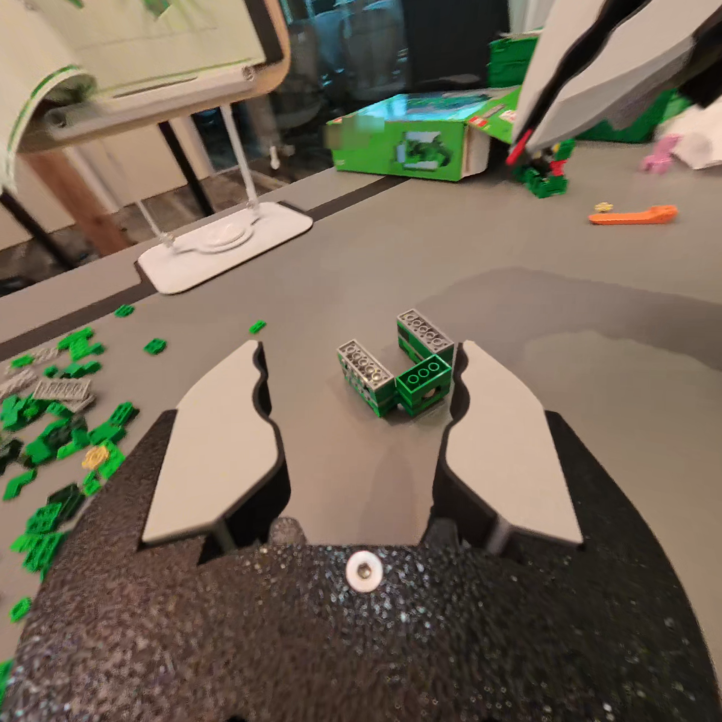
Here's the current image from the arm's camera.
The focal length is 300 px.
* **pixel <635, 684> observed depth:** 1.6 inches.
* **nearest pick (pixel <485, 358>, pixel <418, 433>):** Pixel <485, 358>.
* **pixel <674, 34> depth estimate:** 4.4 inches.
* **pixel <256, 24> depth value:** 13.1 inches.
